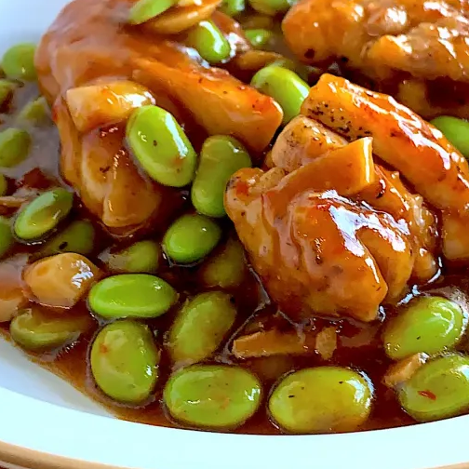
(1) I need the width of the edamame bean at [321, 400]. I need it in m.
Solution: 0.009 m
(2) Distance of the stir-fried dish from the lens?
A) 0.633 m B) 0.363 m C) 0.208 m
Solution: C) 0.208 m
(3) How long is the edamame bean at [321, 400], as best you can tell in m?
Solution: 0.015 m
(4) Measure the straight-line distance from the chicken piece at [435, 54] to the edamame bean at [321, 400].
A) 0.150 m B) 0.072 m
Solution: B) 0.072 m
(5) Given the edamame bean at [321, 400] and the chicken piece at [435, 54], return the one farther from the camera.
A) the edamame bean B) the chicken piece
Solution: B) the chicken piece
